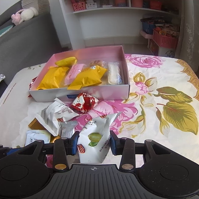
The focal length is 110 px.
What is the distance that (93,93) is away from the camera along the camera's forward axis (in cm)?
24.7

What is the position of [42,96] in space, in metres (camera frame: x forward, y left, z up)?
(0.272, 0.147, 0.008)

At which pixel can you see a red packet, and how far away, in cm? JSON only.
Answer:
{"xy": [85, 102], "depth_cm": 23.1}

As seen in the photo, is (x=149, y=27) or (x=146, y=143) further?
(x=149, y=27)

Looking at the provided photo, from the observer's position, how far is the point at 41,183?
0.04 m

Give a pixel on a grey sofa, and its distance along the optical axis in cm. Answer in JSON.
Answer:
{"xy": [10, 44], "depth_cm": 44.3}

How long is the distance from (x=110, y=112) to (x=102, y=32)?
1.12 m

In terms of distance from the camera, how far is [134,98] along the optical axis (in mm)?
258

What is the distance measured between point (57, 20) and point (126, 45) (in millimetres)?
781

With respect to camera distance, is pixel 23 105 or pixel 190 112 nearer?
pixel 190 112

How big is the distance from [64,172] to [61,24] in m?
1.26

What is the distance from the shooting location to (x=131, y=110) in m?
0.24

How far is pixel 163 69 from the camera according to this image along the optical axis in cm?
31.9

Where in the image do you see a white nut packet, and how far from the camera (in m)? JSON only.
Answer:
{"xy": [97, 138], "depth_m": 0.116}

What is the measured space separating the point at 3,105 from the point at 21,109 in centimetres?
12.4

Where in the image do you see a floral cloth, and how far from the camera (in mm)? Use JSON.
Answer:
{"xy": [171, 107], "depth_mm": 230}

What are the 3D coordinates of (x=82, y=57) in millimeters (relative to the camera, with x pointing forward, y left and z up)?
(388, 59, 152)

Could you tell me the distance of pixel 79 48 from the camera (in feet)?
3.19

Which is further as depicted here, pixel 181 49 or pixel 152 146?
pixel 181 49

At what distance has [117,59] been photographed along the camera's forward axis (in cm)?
36.7

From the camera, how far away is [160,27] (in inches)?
27.37
